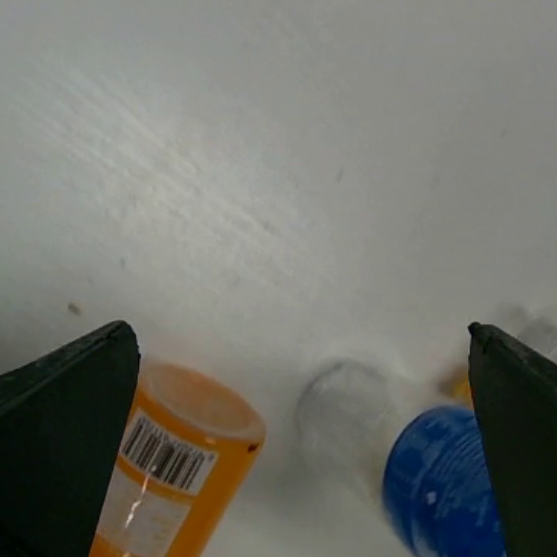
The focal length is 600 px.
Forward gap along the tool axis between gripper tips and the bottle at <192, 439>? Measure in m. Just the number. 0.011
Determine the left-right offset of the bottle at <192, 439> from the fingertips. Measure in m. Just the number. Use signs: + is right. -0.044
